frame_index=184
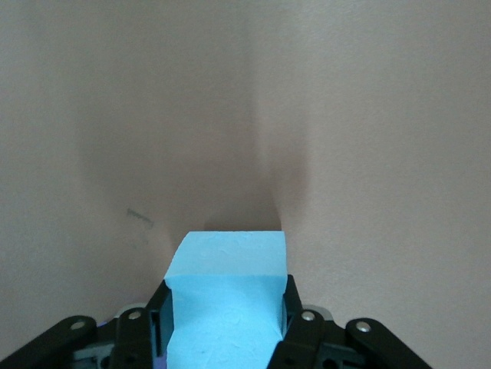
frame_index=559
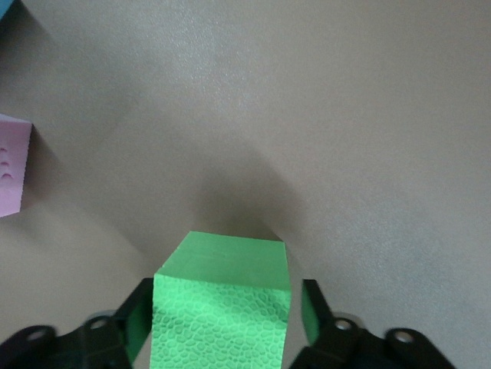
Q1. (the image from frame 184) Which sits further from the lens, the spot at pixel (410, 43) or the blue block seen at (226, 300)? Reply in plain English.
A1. The spot at pixel (410, 43) is further.

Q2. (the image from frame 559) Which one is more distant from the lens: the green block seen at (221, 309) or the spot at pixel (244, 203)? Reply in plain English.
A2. Farther: the spot at pixel (244, 203)

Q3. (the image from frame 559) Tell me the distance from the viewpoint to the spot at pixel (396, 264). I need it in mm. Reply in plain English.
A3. About 185 millimetres.

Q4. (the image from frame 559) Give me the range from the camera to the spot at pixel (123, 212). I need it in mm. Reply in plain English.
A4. That's 190 millimetres.

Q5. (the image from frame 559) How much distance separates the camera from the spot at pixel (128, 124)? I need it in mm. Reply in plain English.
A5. Around 180 millimetres.

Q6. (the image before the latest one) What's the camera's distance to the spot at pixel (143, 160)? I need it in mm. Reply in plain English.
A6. Approximately 194 millimetres.

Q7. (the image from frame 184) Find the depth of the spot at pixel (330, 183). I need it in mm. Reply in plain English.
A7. Looks like 188 millimetres.

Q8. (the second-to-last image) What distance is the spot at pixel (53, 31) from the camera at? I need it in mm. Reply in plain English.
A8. 185 millimetres, roughly.

